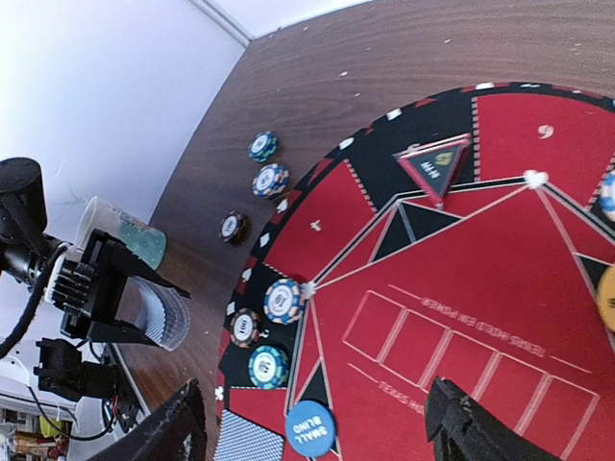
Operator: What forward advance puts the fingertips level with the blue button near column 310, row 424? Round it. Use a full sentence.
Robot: The blue button near column 310, row 424 lies ahead of the gripper tips, along the gripper axis, by 8 cm.
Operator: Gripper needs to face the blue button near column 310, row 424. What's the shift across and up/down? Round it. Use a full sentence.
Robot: Pointing the fingers straight at the blue button near column 310, row 424 calls for a shift of 0 cm left and 15 cm down.
